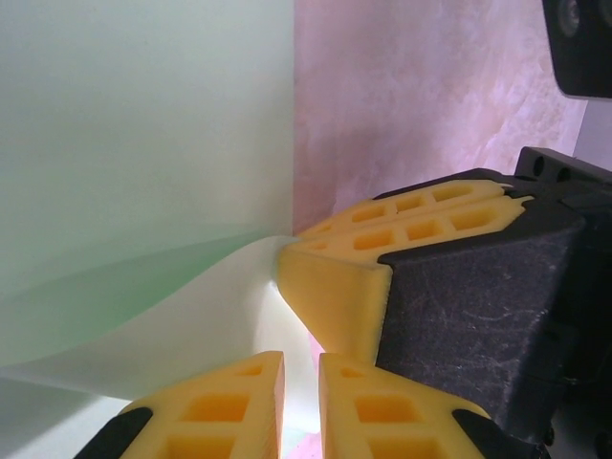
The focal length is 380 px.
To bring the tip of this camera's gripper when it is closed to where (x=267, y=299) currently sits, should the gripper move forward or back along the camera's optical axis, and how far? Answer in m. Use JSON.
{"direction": "forward", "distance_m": 0.024}

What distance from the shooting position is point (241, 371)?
8.0 centimetres

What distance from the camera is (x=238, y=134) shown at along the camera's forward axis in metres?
0.097

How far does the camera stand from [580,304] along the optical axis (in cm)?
7.2

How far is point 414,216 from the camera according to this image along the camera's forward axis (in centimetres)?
9.9

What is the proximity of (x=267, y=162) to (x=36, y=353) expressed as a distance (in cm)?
7.0

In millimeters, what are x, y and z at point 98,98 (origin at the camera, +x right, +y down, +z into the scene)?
(-39, -26, 71)

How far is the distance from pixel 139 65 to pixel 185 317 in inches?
2.38

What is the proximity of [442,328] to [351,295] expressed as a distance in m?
0.020

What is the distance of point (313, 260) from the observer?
95 mm

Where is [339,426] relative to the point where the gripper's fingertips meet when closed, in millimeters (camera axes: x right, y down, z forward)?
(6, -3, -34)

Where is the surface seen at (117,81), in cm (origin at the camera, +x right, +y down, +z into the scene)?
(-3.6, -2.9, 7.3)

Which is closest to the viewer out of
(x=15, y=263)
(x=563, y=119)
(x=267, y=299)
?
(x=15, y=263)

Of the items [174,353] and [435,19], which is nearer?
[174,353]

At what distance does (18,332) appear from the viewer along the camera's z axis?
7.3 centimetres

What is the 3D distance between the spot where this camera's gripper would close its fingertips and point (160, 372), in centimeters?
3.6

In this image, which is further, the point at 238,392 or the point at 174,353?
the point at 174,353

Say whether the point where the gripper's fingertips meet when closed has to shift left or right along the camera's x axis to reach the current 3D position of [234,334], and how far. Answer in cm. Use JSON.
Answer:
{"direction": "left", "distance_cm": 2.0}

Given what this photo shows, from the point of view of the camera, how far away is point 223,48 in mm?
87

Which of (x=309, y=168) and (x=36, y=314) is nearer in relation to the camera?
(x=36, y=314)

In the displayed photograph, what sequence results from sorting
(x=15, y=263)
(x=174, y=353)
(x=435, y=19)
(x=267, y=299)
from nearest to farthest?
(x=15, y=263) → (x=174, y=353) → (x=267, y=299) → (x=435, y=19)

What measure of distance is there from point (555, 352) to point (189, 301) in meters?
0.084

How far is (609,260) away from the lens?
0.069 m

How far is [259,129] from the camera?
10.1 centimetres

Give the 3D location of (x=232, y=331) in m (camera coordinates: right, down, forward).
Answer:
(-0.020, 0.029, 0.110)

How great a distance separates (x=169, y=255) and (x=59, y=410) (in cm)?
4.1

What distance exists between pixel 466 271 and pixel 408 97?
99 mm
